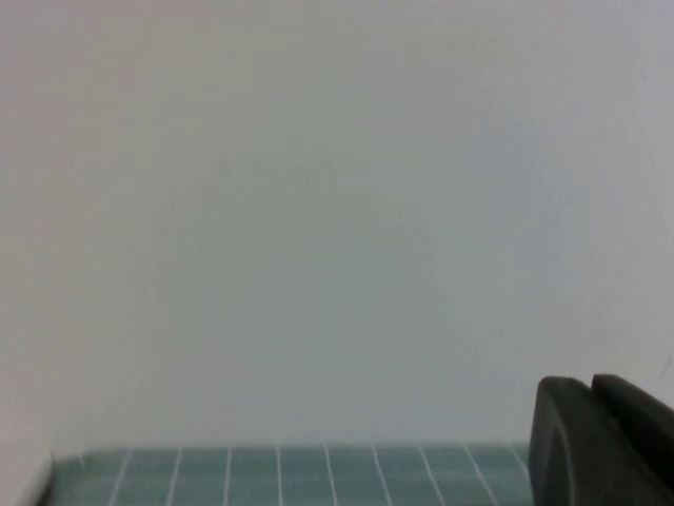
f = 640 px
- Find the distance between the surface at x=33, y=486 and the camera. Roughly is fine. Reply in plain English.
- The surface at x=33, y=486 lies at roughly 59 cm from the camera.
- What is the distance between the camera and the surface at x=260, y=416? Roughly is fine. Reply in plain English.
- The estimated depth of the surface at x=260, y=416 from the camera is 66 cm.
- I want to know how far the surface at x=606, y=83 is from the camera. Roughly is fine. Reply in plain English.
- The surface at x=606, y=83 sits 60 cm from the camera.
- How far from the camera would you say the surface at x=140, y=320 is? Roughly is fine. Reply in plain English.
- Relative to the camera, the surface at x=140, y=320 sits at a depth of 62 cm.
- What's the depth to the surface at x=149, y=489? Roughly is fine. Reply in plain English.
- From the lens, the surface at x=149, y=489 is about 59 cm away.
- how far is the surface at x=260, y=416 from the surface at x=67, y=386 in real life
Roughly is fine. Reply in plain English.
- Taking depth into account, the surface at x=67, y=386 and the surface at x=260, y=416 are 19 cm apart.
